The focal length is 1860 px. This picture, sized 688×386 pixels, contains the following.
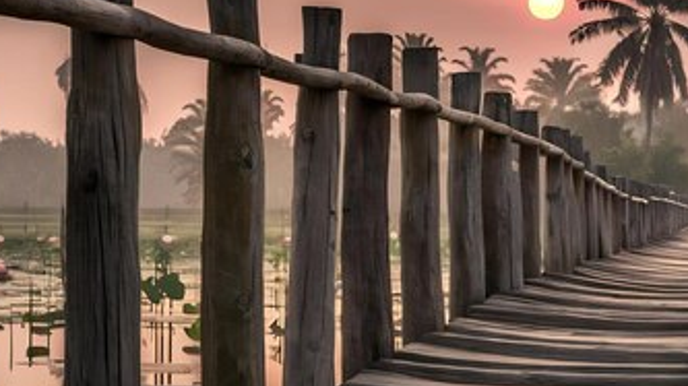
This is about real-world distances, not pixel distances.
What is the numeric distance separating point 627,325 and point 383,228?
7.73 ft

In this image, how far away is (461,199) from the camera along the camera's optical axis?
9.84 meters

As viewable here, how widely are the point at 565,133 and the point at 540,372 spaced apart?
8.49m

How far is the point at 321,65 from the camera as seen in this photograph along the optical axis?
659cm

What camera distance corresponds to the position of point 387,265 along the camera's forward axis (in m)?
7.47

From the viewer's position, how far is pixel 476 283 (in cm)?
986

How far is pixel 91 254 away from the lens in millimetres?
4507

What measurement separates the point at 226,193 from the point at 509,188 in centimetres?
564

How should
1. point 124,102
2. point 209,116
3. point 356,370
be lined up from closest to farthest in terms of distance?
point 124,102
point 209,116
point 356,370

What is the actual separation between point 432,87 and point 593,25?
56.5m

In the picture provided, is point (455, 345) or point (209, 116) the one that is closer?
point (209, 116)

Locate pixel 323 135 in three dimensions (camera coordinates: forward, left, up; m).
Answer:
(6.44, 0.07, 0.20)

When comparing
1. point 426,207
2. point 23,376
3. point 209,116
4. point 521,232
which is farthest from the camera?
point 23,376

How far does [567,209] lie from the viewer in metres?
14.2

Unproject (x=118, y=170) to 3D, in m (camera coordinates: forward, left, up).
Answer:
(4.55, 0.55, 0.06)

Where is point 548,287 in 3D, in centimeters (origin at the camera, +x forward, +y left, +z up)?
(1171, -129, -60)

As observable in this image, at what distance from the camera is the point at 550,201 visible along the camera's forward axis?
45.4 ft

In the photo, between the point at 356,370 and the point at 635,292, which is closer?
the point at 356,370

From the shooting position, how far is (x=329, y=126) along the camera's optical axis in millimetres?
6447

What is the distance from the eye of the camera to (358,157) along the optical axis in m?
7.33

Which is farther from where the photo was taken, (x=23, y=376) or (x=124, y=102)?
(x=23, y=376)

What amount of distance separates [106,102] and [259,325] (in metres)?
1.33

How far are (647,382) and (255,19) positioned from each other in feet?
7.50
